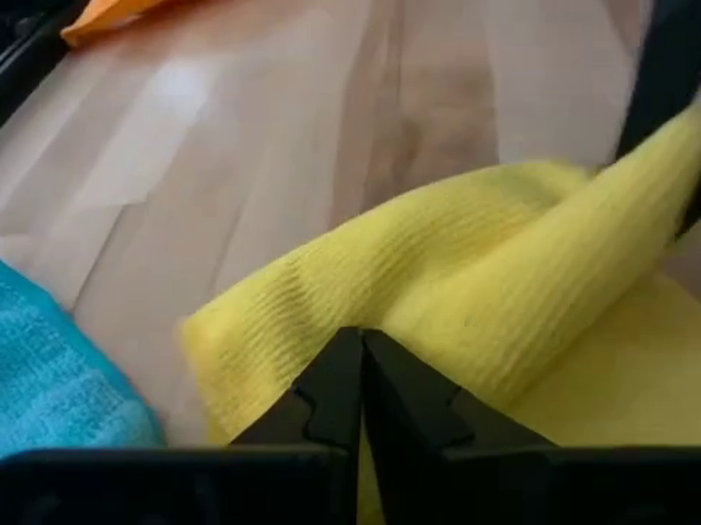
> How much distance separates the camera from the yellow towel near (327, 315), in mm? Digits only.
101
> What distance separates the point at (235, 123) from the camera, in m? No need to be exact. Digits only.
0.16
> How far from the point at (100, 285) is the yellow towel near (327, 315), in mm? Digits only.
75
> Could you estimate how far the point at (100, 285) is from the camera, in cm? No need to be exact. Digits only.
13
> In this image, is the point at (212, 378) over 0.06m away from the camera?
yes
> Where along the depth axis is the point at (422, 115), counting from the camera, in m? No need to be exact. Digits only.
0.14
